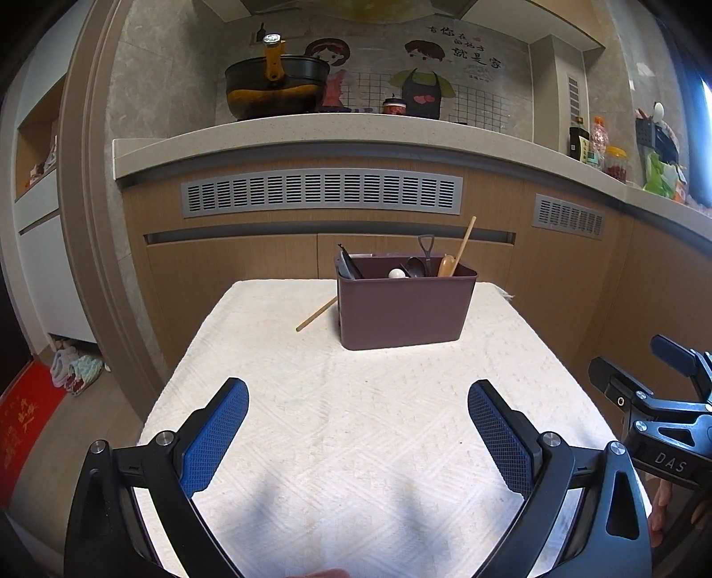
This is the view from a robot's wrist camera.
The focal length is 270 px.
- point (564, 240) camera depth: 0.539 m.
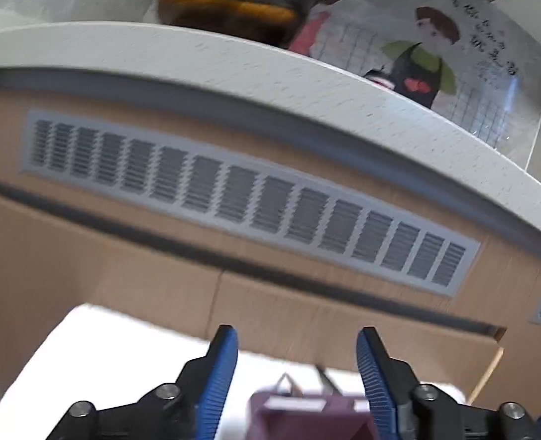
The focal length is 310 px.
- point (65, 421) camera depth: 0.056 m.
